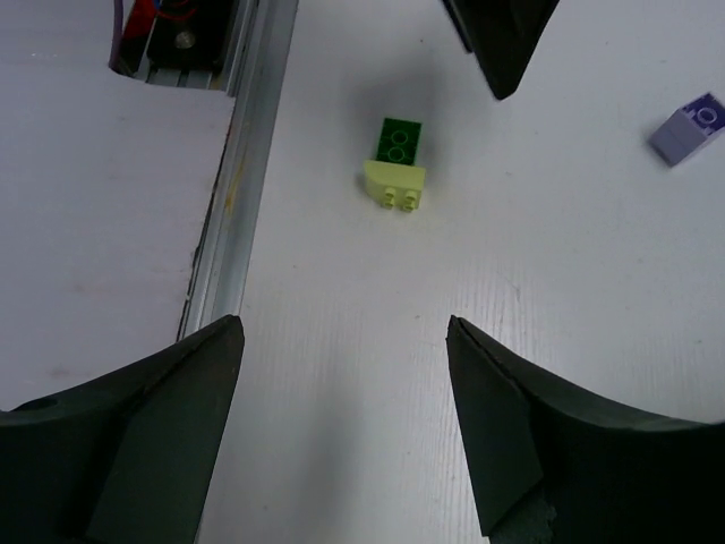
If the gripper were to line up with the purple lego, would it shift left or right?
right
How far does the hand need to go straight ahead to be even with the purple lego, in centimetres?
22.2
